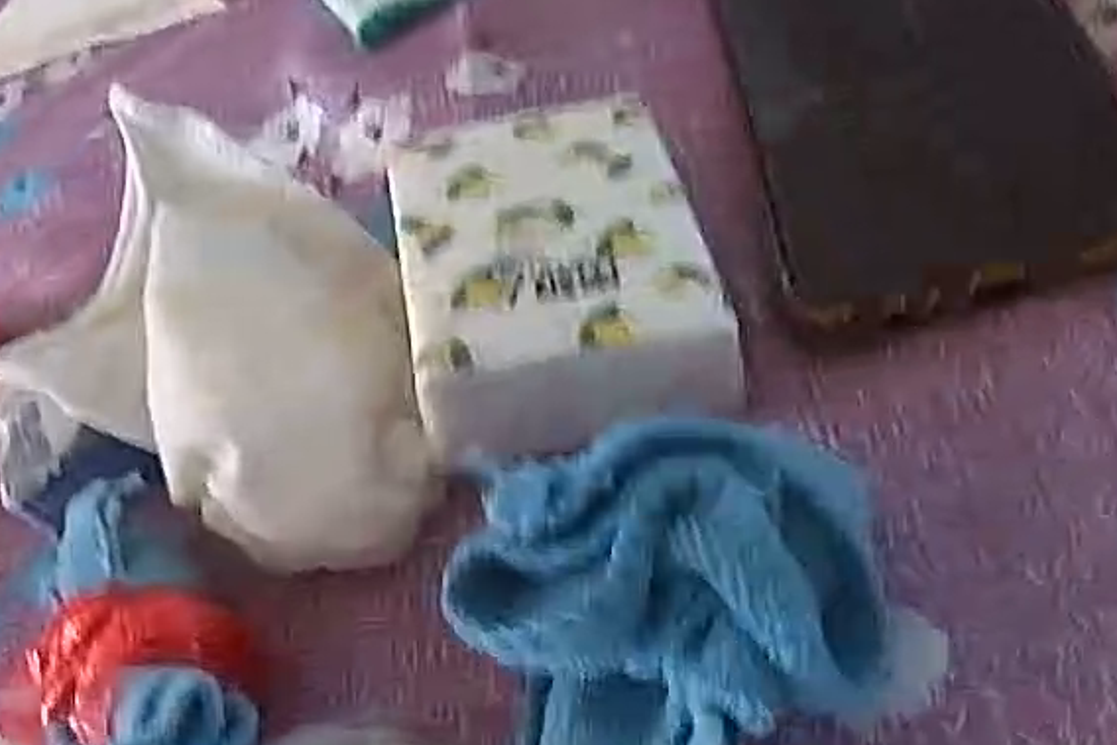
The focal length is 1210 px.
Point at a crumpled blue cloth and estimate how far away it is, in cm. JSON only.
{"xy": [669, 608], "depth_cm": 15.6}
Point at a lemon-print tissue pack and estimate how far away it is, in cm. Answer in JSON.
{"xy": [557, 270], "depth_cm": 20.4}
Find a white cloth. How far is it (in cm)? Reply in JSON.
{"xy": [260, 350], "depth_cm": 22.0}
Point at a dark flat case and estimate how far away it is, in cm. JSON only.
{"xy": [927, 118], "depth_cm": 21.7}
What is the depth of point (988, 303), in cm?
19.9
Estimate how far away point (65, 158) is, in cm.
39.0
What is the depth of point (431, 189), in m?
0.226
